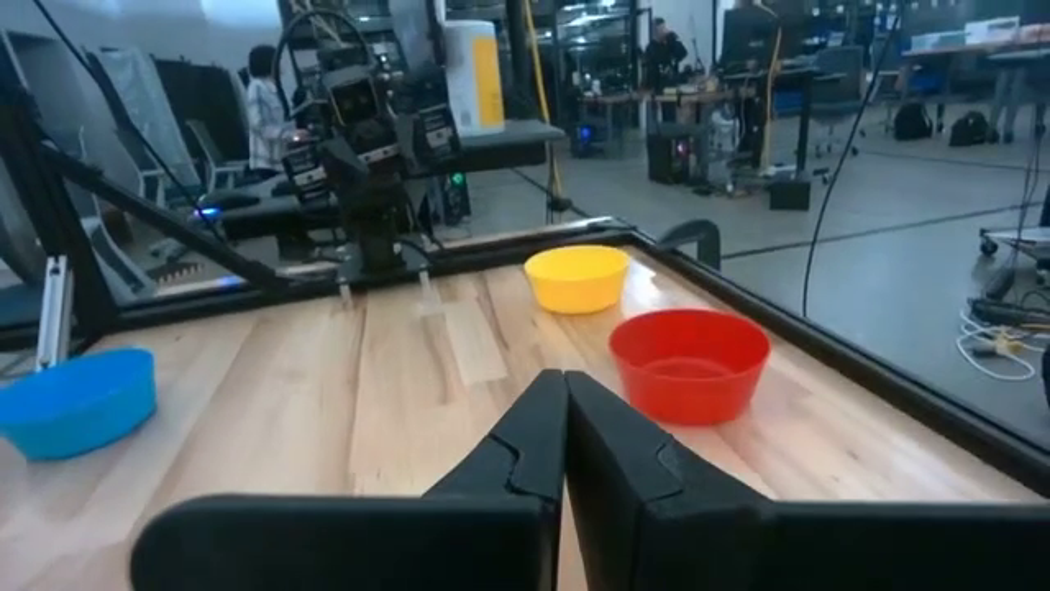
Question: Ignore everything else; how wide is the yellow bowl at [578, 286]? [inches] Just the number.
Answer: 4.0

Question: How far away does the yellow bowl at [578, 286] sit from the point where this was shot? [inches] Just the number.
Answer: 22.4

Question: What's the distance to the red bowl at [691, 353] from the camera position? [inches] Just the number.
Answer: 17.9

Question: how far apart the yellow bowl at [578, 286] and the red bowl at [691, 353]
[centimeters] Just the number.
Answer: 15.4

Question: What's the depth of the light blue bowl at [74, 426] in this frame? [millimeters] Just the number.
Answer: 421

